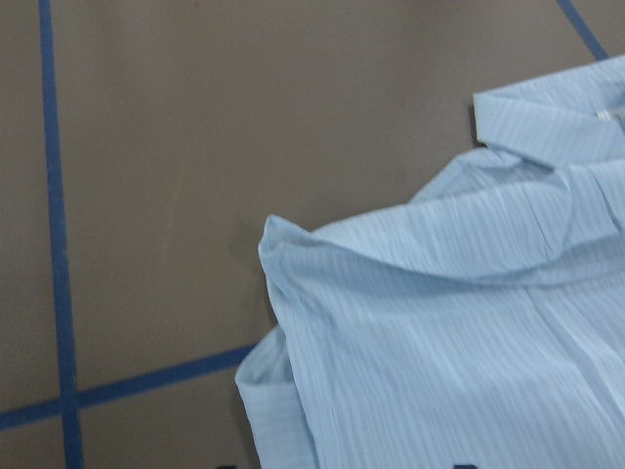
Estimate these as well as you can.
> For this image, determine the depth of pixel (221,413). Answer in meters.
0.247
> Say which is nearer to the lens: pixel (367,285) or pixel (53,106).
pixel (367,285)
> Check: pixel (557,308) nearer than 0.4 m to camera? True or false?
true
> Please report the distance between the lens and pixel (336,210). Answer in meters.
0.291
